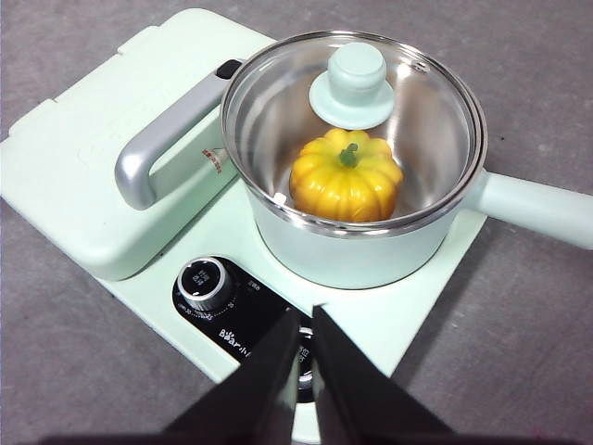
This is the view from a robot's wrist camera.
The distance between the lens and the lid located at x=357, y=78 is 0.224 meters.
The pumpkin located at x=345, y=179 and the spot at x=315, y=231 differ in depth, and the closer of them is the spot at x=315, y=231.
Measured from the camera, the farther of the steel handle located at x=158, y=143 and the small steamer located at x=371, y=255 is the steel handle.
The estimated depth of the flat griddle cover located at x=84, y=167 from the camera is 0.320 meters.
The spot at x=435, y=397 lies at roughly 0.308 meters from the camera.
Seen from the camera, the spot at x=94, y=118 lies at a depth of 0.348 meters.
Measured from the camera, the spot at x=457, y=276 is 0.355 meters away.
